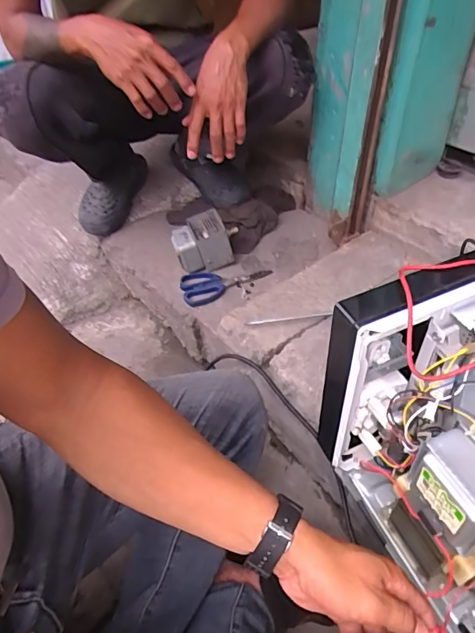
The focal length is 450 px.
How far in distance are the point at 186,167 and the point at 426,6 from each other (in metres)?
0.550

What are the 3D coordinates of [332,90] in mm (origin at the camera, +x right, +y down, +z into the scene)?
(177, -423, 847)

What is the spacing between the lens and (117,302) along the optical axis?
1043mm

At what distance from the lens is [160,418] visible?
40.1 cm

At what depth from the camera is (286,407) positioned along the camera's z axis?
2.217 feet

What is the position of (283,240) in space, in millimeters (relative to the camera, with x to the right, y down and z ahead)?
(97, -161, 961)

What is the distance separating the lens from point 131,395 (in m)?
0.401

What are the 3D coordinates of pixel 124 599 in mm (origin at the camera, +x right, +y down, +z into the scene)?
(-135, 339, 534)

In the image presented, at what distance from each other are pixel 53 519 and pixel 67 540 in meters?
0.026

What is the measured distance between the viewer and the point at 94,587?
0.676m

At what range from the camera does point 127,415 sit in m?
0.395

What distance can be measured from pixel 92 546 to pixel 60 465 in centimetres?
9.4

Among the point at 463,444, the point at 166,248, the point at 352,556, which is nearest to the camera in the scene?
the point at 463,444

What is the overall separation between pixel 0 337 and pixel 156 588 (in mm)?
373

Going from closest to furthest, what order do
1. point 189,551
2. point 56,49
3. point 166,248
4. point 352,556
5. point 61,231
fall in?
point 352,556 → point 189,551 → point 56,49 → point 166,248 → point 61,231

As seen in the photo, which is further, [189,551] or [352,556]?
[189,551]

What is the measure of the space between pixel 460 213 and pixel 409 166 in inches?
5.11

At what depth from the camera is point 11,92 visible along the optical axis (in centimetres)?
64.9

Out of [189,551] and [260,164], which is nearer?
[189,551]

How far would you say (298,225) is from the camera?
1.008 metres

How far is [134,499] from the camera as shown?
1.298 ft

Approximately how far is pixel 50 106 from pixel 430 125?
64.6cm

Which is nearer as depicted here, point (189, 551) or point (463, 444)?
point (463, 444)
